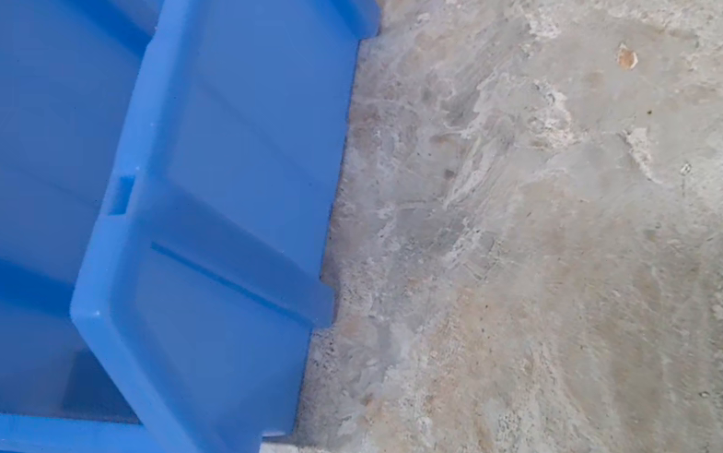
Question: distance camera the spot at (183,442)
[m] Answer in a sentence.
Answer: From the viewpoint of this photo, the spot at (183,442) is 0.193 m away.

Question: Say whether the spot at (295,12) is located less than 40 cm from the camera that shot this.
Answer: Yes

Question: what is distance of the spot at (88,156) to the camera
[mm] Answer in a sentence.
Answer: The depth of the spot at (88,156) is 339 mm.

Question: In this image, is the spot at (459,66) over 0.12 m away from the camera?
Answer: Yes

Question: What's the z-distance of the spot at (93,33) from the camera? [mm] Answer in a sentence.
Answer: The range from the camera to the spot at (93,33) is 344 mm.

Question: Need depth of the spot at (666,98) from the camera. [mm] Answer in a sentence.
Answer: Relative to the camera, the spot at (666,98) sits at a depth of 231 mm.

